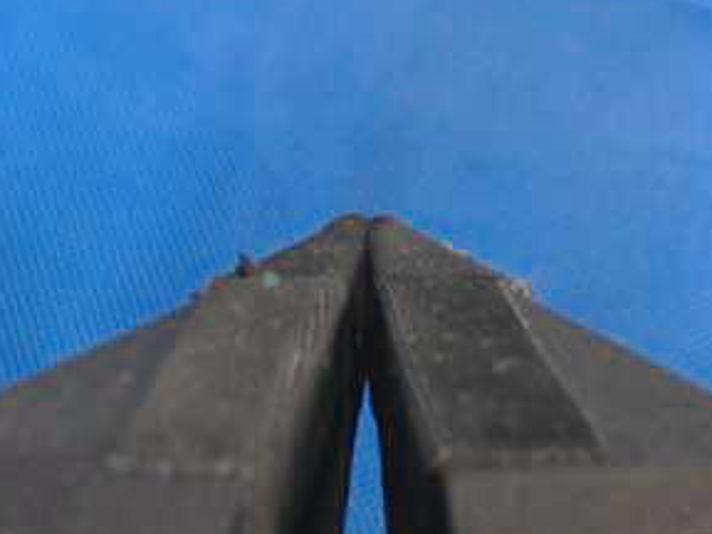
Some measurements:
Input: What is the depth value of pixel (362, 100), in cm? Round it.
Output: 27 centimeters
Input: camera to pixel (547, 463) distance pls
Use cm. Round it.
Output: 7 centimeters
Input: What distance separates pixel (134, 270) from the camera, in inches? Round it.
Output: 10 inches
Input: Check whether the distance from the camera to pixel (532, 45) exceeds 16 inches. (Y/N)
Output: N
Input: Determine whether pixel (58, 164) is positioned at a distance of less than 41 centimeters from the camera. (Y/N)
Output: Y
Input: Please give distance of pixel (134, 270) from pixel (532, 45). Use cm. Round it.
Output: 8 centimeters
